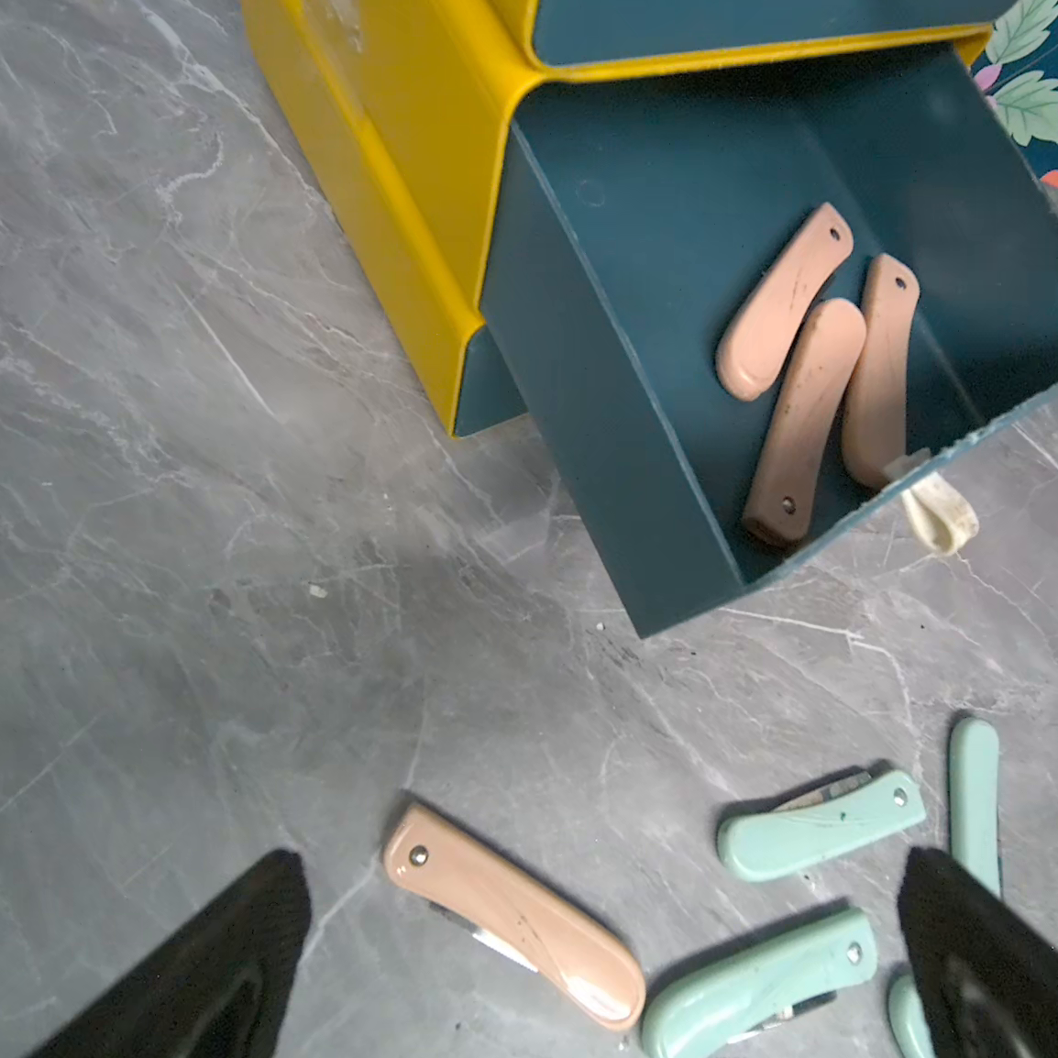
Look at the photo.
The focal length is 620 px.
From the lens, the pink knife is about 20 centimetres away.
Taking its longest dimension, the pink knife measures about 10 centimetres.
